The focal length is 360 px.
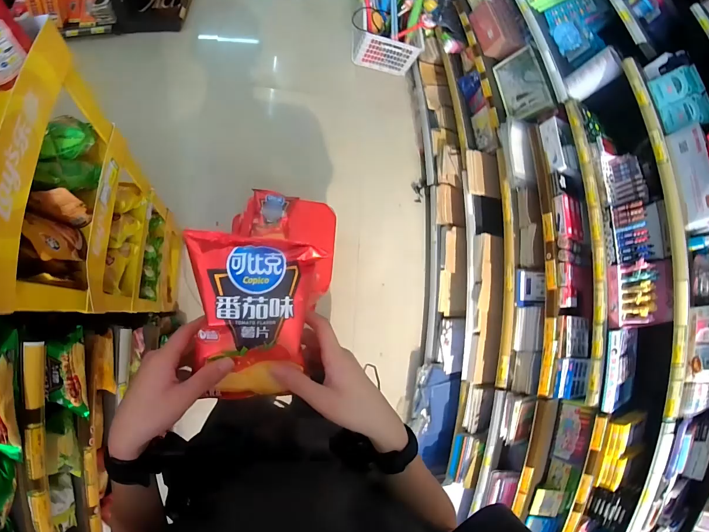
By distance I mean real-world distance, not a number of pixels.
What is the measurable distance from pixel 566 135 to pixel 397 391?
1.358 meters

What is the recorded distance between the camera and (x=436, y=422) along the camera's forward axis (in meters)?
1.499

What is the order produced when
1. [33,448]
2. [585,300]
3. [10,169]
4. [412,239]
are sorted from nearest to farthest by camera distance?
[10,169]
[33,448]
[585,300]
[412,239]

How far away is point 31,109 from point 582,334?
1.384 meters

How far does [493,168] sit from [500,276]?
1.510 feet

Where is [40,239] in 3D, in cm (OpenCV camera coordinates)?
(-43.3, -3.5, 35.7)

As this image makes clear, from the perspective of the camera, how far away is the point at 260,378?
1.101 ft

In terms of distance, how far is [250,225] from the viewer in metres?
0.995

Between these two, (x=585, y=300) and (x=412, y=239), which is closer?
(x=585, y=300)

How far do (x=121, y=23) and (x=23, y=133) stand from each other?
73.33 inches

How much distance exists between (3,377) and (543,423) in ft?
4.211

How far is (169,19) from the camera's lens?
1.413 metres

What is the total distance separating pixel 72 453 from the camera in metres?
0.400

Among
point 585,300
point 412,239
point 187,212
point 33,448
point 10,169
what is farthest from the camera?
point 412,239

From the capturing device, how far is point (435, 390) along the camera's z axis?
1513mm

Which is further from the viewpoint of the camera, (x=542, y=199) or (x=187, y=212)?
(x=187, y=212)

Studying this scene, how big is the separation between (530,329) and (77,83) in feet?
4.578

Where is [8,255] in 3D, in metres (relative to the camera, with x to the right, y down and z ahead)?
(-0.359, -0.009, 0.246)

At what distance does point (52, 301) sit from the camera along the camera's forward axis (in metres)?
0.357

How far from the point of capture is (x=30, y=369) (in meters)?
0.289

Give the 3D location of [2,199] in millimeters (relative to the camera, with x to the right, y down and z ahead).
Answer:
(-345, -67, 223)

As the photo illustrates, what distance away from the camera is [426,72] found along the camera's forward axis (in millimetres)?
1818

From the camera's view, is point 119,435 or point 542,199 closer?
point 119,435
